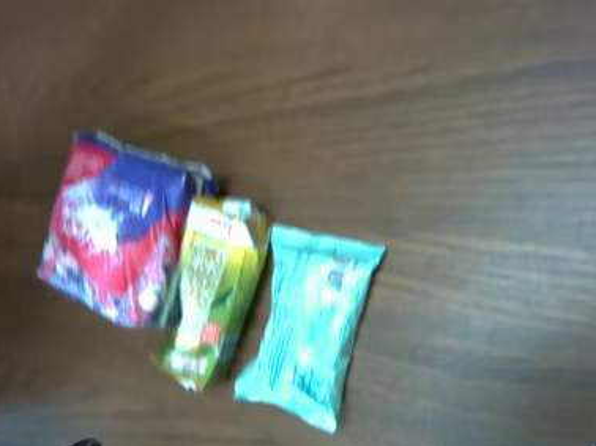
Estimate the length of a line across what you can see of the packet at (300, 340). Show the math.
Actual size ≈ 12.5 cm
Endpoints: (283, 406), (330, 235)
Size in the image = sqrt((330 - 283)^2 + (406 - 235)^2) = 177 px
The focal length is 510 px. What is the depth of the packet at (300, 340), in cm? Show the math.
Distance from the camera = focal length * actual size / size in the image = 510 * 12.5 / 177 = 36.0 cm
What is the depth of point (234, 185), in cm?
41.2
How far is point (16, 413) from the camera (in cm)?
49.3
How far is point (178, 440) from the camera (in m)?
0.42
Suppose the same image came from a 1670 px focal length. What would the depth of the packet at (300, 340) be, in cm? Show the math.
Distance from the camera = focal length * actual size / size in the image = 1670 * 12.5 / 177 = 117.9 cm
